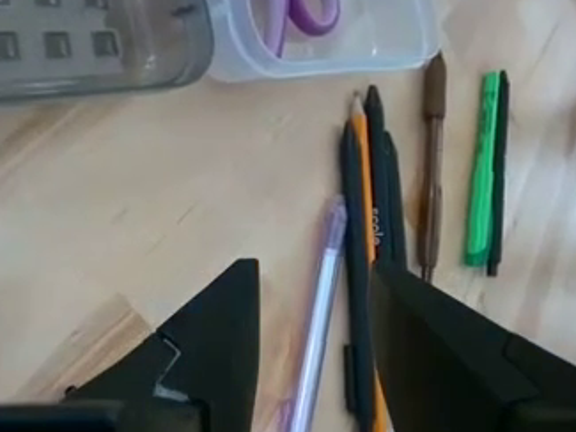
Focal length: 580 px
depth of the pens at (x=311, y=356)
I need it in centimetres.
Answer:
~24.7 cm.
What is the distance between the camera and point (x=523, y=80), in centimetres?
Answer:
~43.3 cm.
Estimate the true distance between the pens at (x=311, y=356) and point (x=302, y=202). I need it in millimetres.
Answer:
~66 mm.
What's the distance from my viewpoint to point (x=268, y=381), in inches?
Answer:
~9.2 in.
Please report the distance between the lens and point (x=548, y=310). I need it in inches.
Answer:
~16.6 in.
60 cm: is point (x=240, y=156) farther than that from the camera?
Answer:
Nope.
